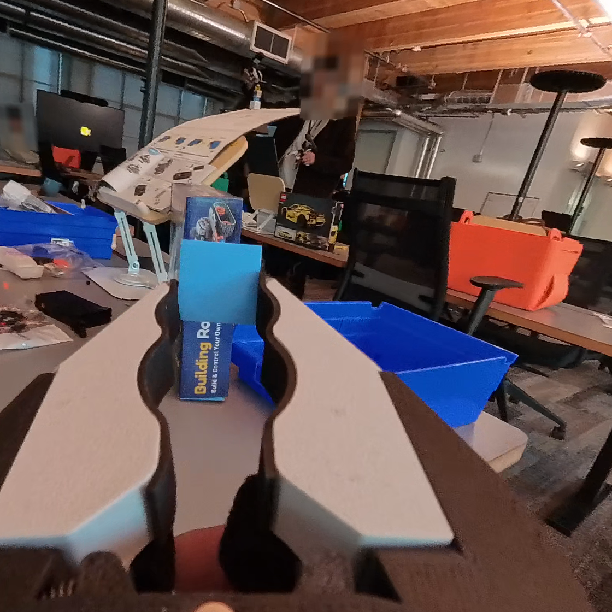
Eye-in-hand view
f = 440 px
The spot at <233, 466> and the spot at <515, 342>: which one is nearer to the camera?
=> spot at <233, 466>
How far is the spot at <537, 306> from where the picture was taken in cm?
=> 184.9
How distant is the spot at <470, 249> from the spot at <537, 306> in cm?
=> 32.1
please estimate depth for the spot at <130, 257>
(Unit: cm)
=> 93.0
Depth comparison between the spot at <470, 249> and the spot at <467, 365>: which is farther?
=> spot at <470, 249>
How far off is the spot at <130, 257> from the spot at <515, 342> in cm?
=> 197.7
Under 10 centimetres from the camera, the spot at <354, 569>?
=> Yes
